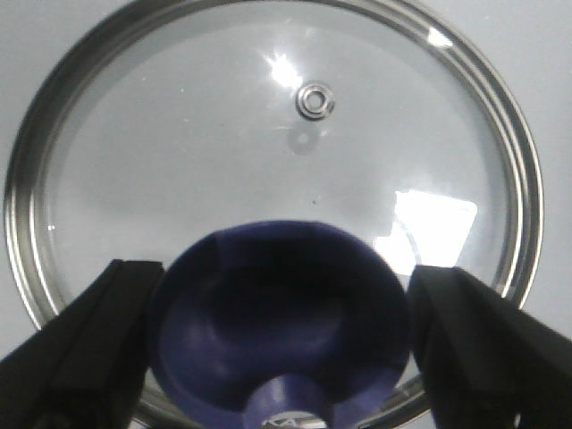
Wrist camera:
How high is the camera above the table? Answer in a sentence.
The lens's height over the table is 145 mm.
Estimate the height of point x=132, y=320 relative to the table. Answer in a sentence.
Measured up from the table, point x=132, y=320 is at 72 mm.
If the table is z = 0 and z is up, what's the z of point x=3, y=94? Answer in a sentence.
Relative to the table, the height of point x=3, y=94 is 0 mm.
